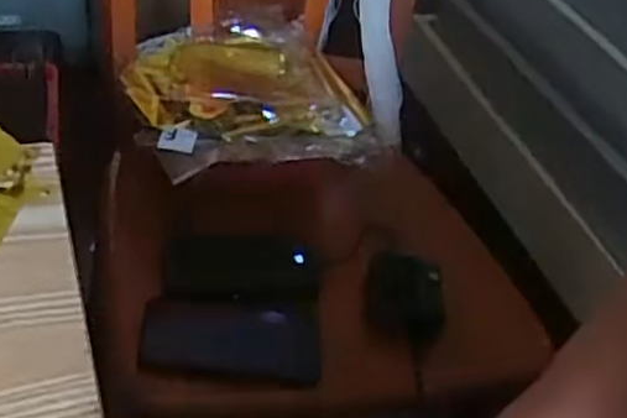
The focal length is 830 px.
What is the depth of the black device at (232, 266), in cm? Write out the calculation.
Opposite edges: (163, 266), (320, 266)
Real size ≈ 15.9 cm
Size in pixels = 320 − 163 = 157 px
Depth = focal length × real size ÷ size in pixels = 830 × 15.9 ÷ 157 = 84.1 cm
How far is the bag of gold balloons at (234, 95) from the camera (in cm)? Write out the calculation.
Opposite edges: (137, 138), (367, 111)
Real size ≈ 26.2 cm
Size in pixels = √((367 − 137)² + (138 − 111)²) = 232 px
Depth = focal length × real size ÷ size in pixels = 830 × 26.2 ÷ 232 = 93.7 cm
